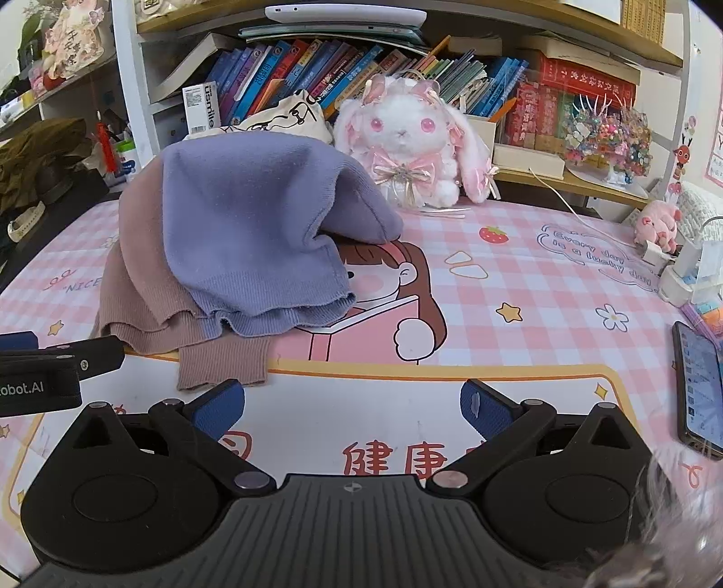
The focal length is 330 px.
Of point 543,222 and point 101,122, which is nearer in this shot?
point 543,222

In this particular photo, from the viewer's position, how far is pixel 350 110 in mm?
395

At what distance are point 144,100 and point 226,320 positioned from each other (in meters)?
0.468

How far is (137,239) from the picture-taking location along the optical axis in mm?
281

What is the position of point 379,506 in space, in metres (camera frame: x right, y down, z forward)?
(0.005, 0.034, 0.049)

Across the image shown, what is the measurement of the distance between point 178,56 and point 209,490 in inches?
30.57

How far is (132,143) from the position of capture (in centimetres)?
53.4

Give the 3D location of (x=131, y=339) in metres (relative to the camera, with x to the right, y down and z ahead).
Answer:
(-0.188, 0.033, 0.247)

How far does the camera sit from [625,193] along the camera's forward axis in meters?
0.422

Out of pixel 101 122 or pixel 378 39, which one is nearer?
pixel 378 39

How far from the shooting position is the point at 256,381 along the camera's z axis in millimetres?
228

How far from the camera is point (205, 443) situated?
6.6cm

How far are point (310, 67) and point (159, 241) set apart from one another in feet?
1.226

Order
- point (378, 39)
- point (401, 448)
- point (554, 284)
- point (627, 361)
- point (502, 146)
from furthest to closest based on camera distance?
point (502, 146), point (378, 39), point (554, 284), point (627, 361), point (401, 448)

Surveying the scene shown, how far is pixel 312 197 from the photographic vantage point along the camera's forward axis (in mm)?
239

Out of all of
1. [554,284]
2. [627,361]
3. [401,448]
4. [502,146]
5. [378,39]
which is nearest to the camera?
[401,448]

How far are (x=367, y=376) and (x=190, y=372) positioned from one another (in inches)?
5.24

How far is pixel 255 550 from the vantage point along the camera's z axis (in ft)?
0.119

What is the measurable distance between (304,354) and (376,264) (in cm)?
12.9

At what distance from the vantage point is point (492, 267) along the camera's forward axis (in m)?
0.331

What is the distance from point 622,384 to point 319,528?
0.290 metres

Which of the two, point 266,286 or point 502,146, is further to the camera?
point 502,146

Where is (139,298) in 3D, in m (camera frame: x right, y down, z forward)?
(-0.192, -0.003, 0.268)
